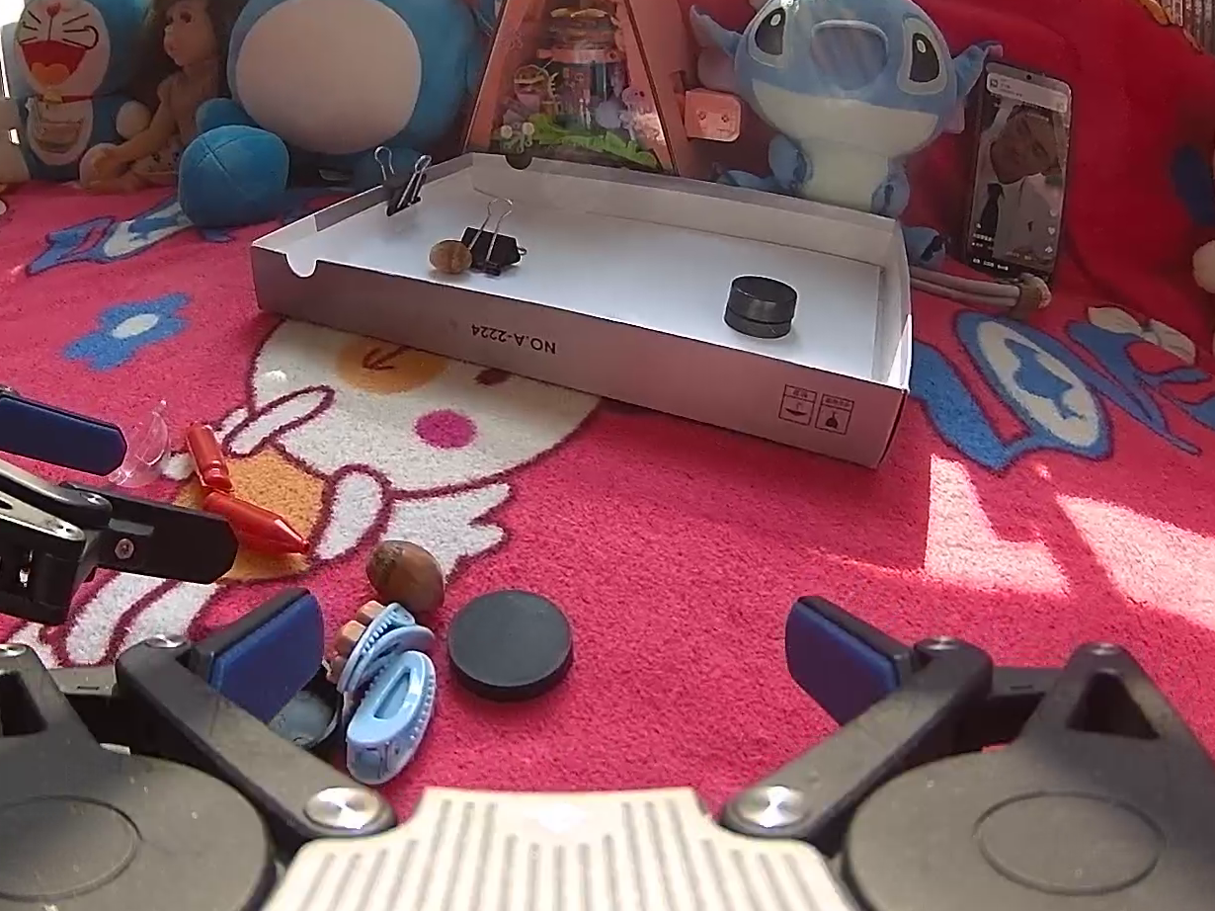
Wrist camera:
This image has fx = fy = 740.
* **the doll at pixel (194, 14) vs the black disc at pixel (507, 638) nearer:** black disc
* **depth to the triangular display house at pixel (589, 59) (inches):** 18
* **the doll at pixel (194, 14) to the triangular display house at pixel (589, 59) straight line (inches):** 14
